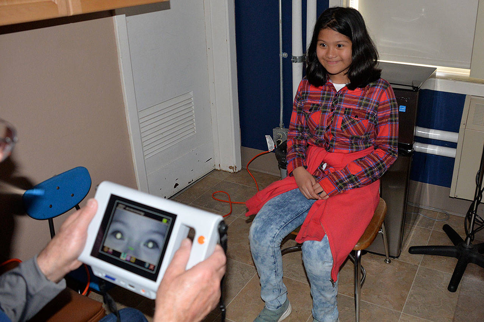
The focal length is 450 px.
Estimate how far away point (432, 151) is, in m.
2.541
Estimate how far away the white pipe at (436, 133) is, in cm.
250.2
